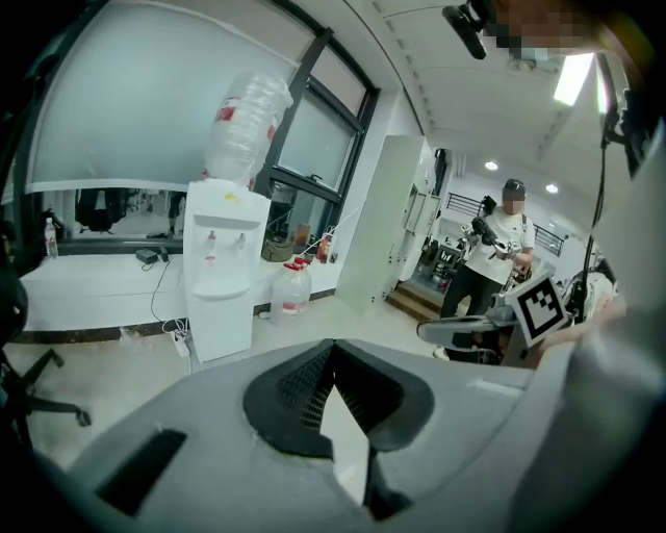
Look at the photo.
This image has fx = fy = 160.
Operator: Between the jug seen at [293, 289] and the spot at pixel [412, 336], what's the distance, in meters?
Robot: 1.3
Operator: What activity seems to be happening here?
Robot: Possibly testing or demonstrating a robotic gripper.
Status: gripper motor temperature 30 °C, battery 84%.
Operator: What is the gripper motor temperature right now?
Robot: The gripper motor temperature is 30 °C.
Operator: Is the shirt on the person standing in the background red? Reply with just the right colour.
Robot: White.
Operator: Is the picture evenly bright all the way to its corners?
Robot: No, the corners are dark.
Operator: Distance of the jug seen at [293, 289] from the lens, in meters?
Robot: 1.0
